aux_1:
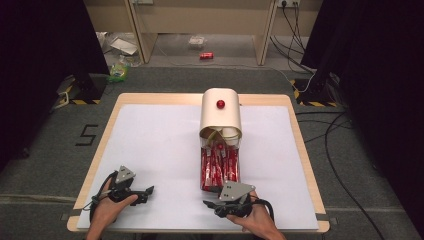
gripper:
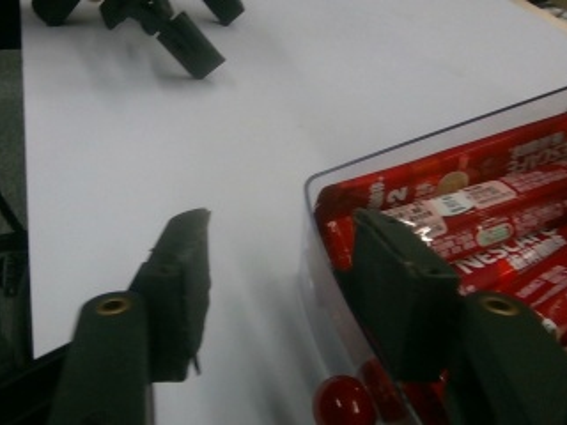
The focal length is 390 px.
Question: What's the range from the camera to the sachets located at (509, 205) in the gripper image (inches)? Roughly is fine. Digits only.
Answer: 5

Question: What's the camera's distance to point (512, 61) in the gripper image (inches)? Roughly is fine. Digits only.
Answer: 14

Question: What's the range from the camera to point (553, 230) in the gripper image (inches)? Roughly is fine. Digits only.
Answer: 6

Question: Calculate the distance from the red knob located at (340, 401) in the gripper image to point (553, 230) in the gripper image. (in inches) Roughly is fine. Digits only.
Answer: 4

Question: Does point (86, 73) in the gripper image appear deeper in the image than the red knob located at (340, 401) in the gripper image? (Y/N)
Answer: Y

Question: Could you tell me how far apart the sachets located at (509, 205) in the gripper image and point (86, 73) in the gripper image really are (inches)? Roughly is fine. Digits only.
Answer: 10

